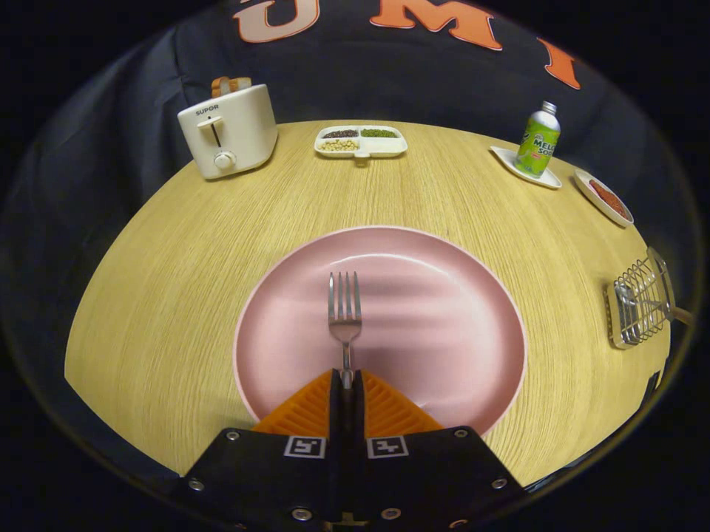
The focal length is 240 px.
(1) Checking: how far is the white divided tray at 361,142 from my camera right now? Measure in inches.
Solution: Around 14.5 in.
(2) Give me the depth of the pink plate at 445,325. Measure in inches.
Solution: About 7.1 in from the camera.
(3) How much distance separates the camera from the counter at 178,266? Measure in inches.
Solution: Estimated at 9.1 in.
